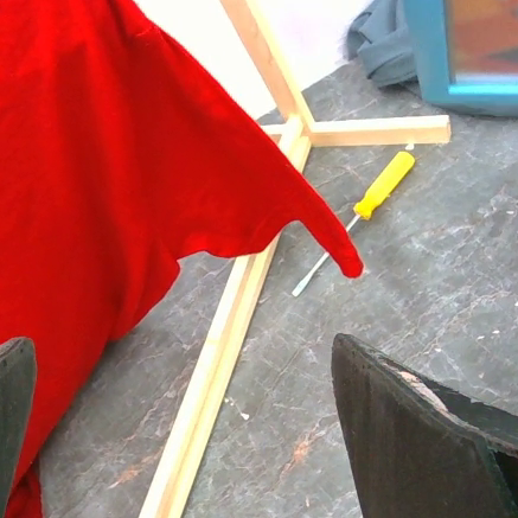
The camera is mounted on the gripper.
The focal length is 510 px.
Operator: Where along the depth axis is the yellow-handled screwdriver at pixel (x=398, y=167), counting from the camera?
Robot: Its depth is about 44.8 cm.
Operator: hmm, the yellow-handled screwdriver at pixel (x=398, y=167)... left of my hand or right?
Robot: Right, that's it.
